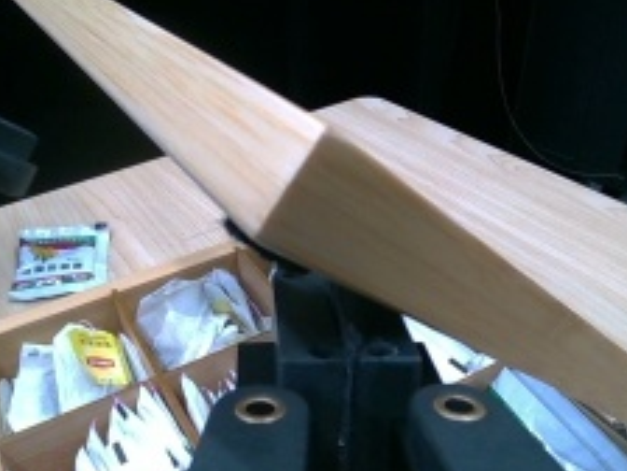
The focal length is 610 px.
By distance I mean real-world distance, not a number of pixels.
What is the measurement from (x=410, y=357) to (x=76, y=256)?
424mm

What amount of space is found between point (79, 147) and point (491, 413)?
1.104 meters

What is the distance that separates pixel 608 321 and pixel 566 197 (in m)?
0.154

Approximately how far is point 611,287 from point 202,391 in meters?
0.292

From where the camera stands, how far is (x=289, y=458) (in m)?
0.061

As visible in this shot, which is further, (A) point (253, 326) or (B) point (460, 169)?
(B) point (460, 169)

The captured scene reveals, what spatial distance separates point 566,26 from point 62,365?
1610 millimetres

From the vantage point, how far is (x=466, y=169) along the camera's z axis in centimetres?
55.7

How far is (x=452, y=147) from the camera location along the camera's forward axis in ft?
1.958

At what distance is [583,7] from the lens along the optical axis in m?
1.535

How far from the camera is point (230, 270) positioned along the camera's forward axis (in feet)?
1.068

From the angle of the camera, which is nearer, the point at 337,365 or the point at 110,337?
the point at 337,365

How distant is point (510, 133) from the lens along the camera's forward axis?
5.775 ft

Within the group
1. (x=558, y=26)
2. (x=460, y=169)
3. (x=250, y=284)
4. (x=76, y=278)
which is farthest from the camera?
(x=558, y=26)

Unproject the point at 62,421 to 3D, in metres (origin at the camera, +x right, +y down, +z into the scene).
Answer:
(-0.101, 0.075, 0.235)

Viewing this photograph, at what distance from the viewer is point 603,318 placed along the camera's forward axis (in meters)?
0.387

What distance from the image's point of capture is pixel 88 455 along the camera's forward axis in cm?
22.4

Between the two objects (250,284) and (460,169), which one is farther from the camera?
(460,169)

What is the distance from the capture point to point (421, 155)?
0.584m

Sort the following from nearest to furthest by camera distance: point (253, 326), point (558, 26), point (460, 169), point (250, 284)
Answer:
1. point (253, 326)
2. point (250, 284)
3. point (460, 169)
4. point (558, 26)

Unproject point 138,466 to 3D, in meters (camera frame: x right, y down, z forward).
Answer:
(-0.066, 0.087, 0.221)

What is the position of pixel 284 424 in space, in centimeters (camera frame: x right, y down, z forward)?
(-0.3, 2.1, 6.7)

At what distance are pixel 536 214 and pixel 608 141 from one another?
4.329 ft
